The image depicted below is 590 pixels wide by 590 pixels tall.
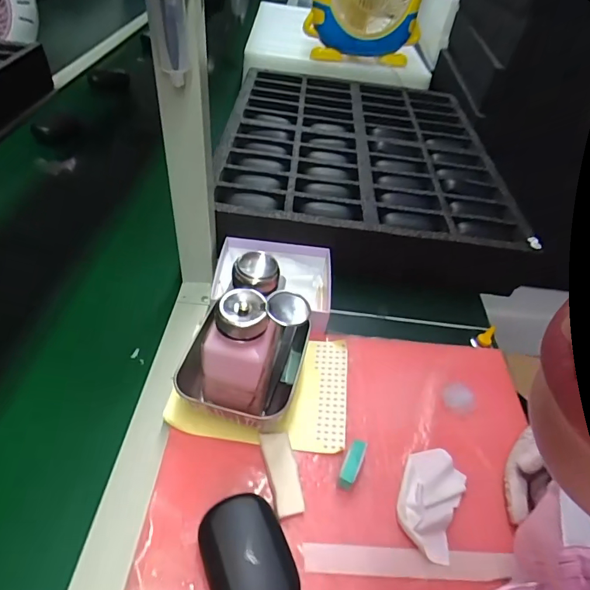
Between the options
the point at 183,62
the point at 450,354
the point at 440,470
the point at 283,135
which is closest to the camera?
the point at 183,62

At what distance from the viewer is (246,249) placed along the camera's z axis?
53.7cm

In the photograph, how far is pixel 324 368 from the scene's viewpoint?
0.44 metres

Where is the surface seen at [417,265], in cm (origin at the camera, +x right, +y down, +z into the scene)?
(15.5, -3.7, 53.9)

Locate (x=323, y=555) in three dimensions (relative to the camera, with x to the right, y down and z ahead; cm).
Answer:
(2.2, 19.8, 32.5)

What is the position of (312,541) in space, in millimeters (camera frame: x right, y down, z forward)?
(13, 191, 331)

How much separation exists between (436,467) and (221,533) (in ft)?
0.63

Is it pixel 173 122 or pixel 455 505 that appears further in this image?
pixel 173 122

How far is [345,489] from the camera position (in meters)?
0.36

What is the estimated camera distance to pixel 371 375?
1.468 feet

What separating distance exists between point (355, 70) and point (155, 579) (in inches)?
37.10

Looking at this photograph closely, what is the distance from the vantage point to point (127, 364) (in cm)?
45.4

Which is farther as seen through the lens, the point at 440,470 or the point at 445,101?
the point at 445,101

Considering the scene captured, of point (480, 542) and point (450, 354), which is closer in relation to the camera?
point (480, 542)

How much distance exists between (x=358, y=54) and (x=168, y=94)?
2.387ft

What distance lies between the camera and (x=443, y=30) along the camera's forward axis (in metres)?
1.07

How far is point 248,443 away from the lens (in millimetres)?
382

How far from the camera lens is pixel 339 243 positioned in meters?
0.53

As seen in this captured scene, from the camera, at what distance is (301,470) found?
1.202 ft

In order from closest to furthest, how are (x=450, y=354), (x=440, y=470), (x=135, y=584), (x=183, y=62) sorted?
(x=135, y=584) → (x=183, y=62) → (x=440, y=470) → (x=450, y=354)

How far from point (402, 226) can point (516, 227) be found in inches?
6.31

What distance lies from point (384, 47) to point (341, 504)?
3.089 feet

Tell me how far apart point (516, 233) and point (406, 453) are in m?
0.33
